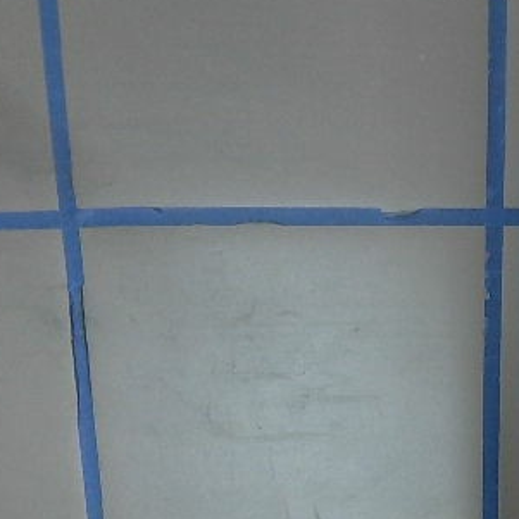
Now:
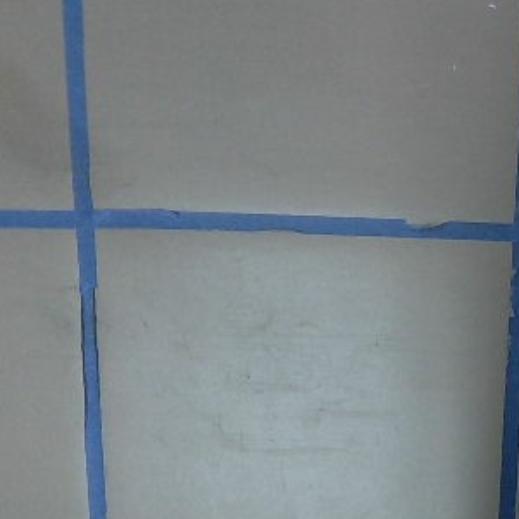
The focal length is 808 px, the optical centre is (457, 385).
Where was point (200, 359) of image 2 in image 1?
[187, 351]
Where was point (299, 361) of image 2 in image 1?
[282, 349]
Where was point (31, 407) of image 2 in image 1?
[26, 403]
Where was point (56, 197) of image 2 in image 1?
[40, 198]
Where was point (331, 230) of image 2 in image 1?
[309, 220]
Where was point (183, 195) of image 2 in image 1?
[163, 192]
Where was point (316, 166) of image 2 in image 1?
[291, 159]
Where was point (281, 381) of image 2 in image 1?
[266, 370]
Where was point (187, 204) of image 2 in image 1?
[167, 200]
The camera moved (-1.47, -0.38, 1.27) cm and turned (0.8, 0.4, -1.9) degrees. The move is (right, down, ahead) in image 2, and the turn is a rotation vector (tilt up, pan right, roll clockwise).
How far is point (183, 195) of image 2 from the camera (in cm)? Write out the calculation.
Same point in image 1: (163, 192)
Lens distortion: small
Without the rotation = (163, 192) rotated by (-0.8, -0.4, 1.9) degrees = (164, 194)
Shift in x = 164 − 183 = -19 px
Pixels from centre = 164 − 457 = -293 px
Depth = (focal length × move right − pixels from centre × move ahead) / shift = (808 × (-1.47) − (-293) × 1.27) / (-19) = (-1187.76 − (-372.11)) / (-19) = -815.65 / (-19) = 42.9 cm
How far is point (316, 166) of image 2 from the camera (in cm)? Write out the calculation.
Same point in image 1: (291, 159)
Lens distortion: small
Without the rotation = (291, 159) rotated by (-0.8, -0.4, 1.9) degrees = (293, 165)
Shift in x = 293 − 316 = -23 px
Pixels from centre = 293 − 457 = -164 px
Depth = (focal length × move right − pixels from centre × move ahead) / shift = (808 × (-1.47) − (-164) × 1.27) / (-23) = (-1187.76 − (-208.28)) / (-23) = -979.48 / (-23) = 42.6 cm
